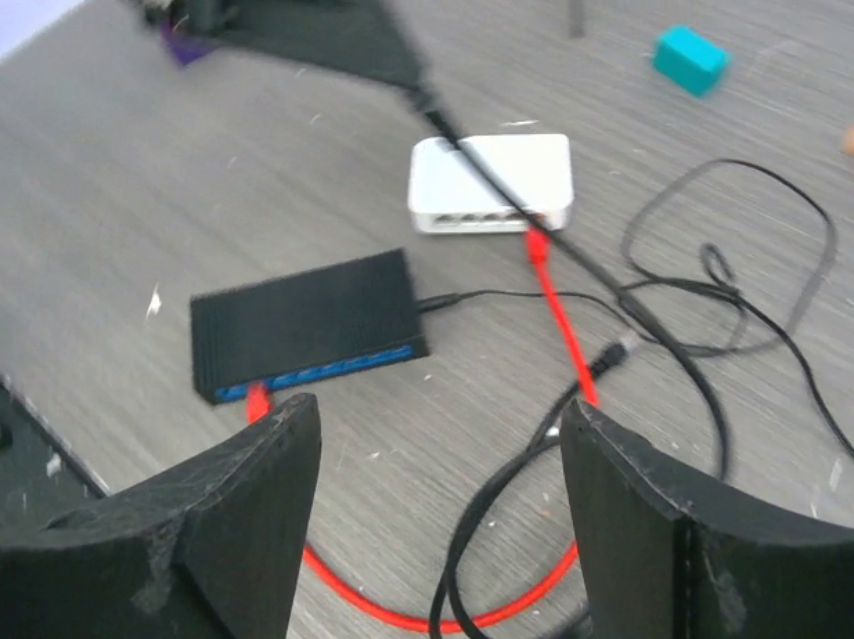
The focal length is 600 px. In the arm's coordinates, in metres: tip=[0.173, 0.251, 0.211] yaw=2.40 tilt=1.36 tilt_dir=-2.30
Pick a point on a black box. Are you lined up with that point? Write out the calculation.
Black box: at (313, 325)
Where the gripper would land, going straight down: (479, 543)
Error right in the picture ≈ -0.094 m
Error up in the picture ≈ 0.122 m
Picture right, in the arm's axes = (cos(yaw), sin(yaw)) = (cos(2.40), sin(2.40)) = (-0.737, 0.675)
Picture up, in the arm's axes = (-sin(yaw), cos(yaw)) = (-0.675, -0.737)
Move = error right × picture right + error up × picture up = -0.094 × (-0.737, 0.675) + 0.122 × (-0.675, -0.737) = (-0.013, -0.153) m
New position = tip + move = (0.173, 0.251) + (-0.013, -0.153) = (0.160, 0.098) m
Distance to move = √((-0.013)² + (-0.153)²) = 0.154 m
Lined up (within 0.02 m)? 0.154 ≥ 0.02, so no
